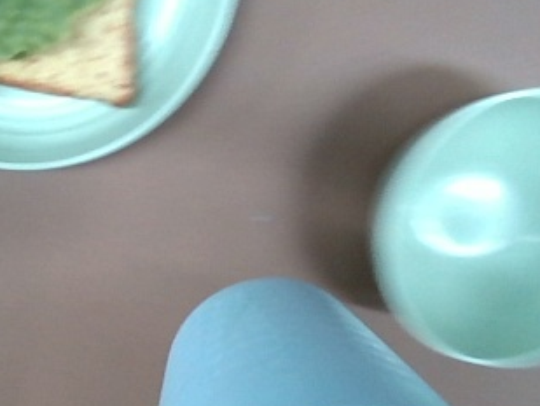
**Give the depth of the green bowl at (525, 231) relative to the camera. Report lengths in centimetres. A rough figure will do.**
37 centimetres

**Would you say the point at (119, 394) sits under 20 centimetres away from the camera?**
Nope

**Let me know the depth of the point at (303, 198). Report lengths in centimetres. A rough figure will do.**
36 centimetres

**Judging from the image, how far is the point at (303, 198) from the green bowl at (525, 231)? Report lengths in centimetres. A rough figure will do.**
12 centimetres

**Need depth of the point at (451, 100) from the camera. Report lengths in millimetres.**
368 millimetres

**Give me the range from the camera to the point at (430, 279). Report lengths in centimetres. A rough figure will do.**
36 centimetres

